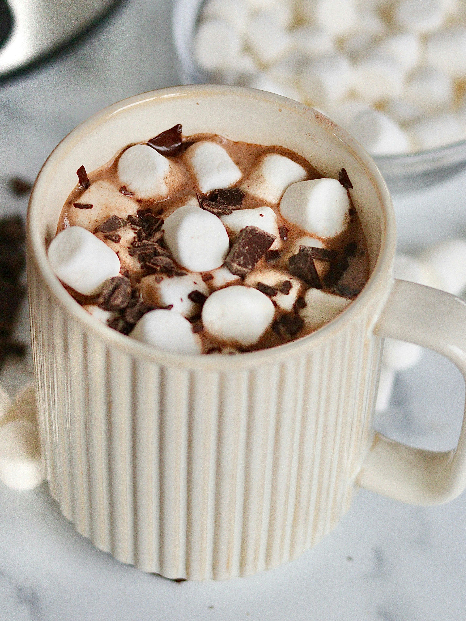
Width across the mug rim, please. (Unit: centimeters)
Answer: Approximately 8.0 cm
To pick up the white marshmallow at (82, 260), how wide is it across? (Unit: centimeters)
Answer: Approximately 1.5 cm
I'm curious how wide the chocolate chunk at (248, 250) is. (Unit: centimeters)
Answer: Approximately 0.7 cm
How much is the width of the mini marshmallow at (237, 315)? (Unit: centimeters)
Answer: Approximately 1.6 cm
